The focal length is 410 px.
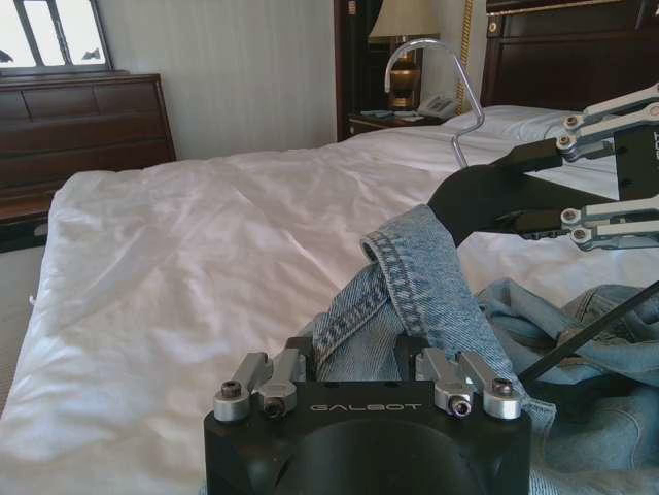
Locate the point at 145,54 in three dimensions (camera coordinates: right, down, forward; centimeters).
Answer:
(-134.5, -144.6, 292.9)

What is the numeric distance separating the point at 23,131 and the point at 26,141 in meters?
0.06

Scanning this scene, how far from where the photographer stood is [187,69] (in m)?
3.10

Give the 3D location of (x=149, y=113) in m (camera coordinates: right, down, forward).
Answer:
(-1.184, -0.910, 2.643)

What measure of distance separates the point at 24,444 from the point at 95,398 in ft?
0.23

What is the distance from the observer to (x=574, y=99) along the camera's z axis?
1858 millimetres

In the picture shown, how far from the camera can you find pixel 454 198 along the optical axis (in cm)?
26.8

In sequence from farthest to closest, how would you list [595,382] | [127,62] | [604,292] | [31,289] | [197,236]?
[127,62] → [31,289] → [197,236] → [604,292] → [595,382]

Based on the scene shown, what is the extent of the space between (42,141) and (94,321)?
242.8cm

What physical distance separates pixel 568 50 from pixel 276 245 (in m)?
1.82

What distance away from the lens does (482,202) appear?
27.1 centimetres

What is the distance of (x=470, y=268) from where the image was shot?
706 millimetres

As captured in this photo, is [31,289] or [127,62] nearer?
[31,289]

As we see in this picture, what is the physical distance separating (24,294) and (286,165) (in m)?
0.83

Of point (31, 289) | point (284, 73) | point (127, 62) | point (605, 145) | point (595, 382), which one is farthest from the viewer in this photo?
point (284, 73)

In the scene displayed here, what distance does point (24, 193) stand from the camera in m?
2.46

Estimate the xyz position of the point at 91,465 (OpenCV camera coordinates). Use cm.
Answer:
(-22.0, 19.6, 37.0)

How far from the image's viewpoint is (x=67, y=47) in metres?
2.67

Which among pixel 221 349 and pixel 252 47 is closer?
pixel 221 349

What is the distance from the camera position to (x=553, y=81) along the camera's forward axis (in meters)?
1.92

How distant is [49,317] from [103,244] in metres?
0.26

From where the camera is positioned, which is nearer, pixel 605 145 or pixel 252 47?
pixel 605 145

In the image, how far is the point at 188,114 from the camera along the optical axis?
3.22 m
